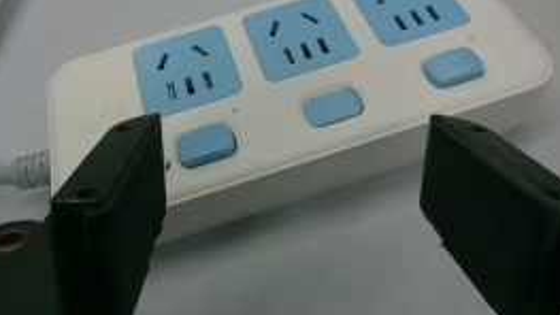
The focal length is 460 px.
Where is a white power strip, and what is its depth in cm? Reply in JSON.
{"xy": [297, 88], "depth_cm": 15.4}
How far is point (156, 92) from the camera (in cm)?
16.0
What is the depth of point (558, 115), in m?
0.171
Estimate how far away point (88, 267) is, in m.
0.070
